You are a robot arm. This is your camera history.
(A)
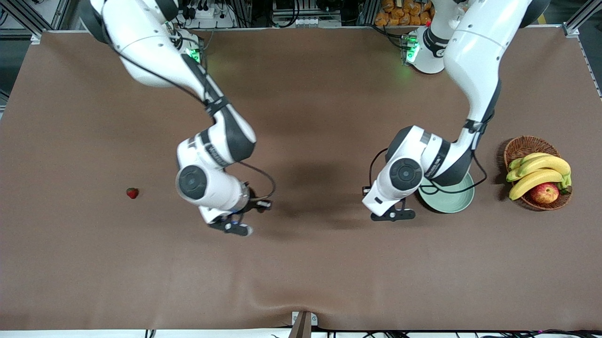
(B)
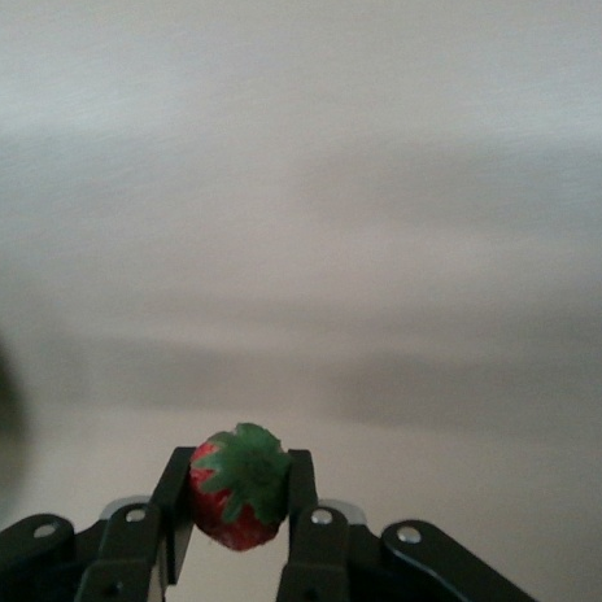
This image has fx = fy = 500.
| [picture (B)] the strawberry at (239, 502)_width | 3 centimetres |
